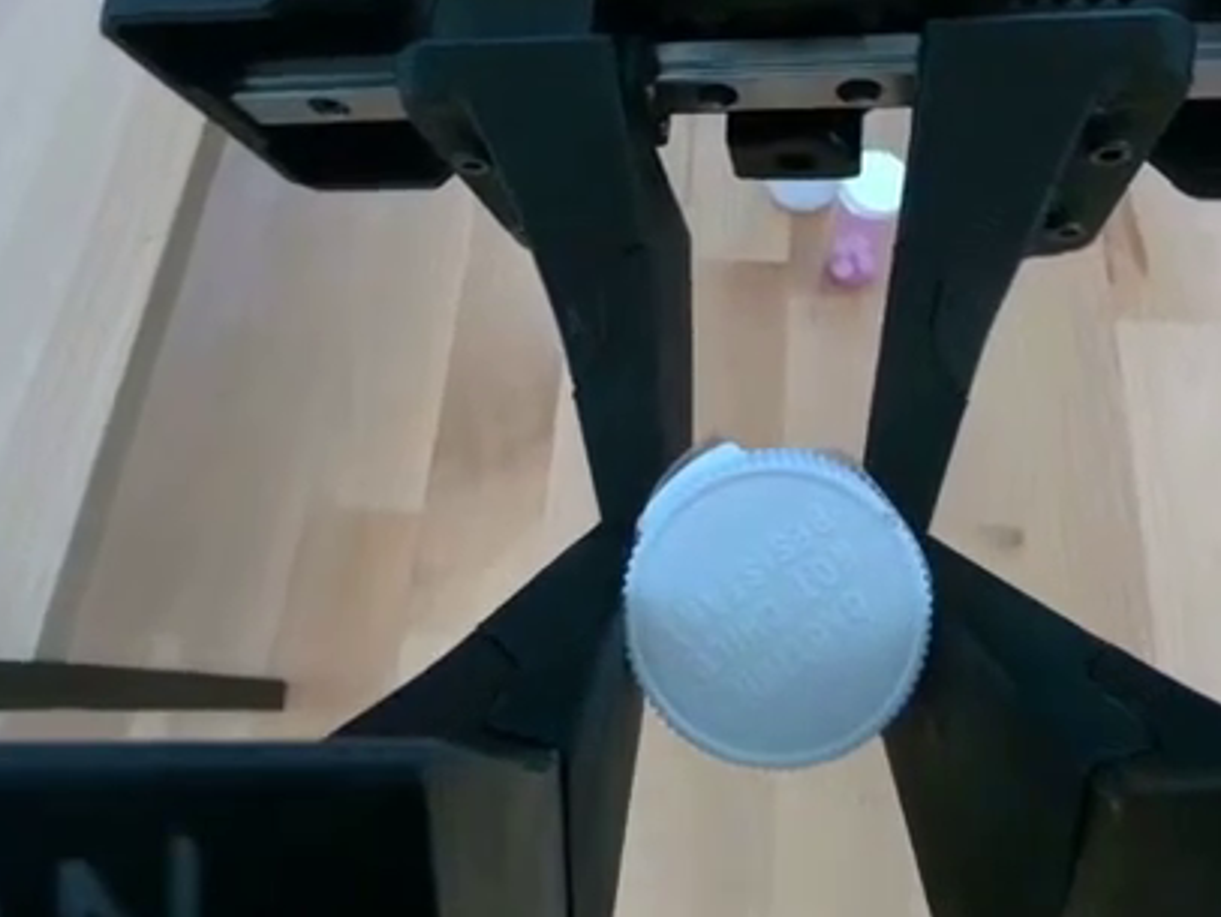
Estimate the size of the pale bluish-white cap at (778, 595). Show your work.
True size ≈ 2.8 cm
Opposite edges: (778, 449), (778, 765)
Size in the image = 765 - 449 = 316 px
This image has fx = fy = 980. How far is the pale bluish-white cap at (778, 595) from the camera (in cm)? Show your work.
Distance = focal length × true size / size in the image = 980 × 2.8 / 316 = 8.7 cm
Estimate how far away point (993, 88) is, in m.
0.109
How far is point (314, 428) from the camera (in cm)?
39.8
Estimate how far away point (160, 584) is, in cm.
37.3
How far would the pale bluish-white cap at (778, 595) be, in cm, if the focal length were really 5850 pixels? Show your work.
Distance = focal length × true size / size in the image = 5850 × 2.8 / 316 = 51.8 cm
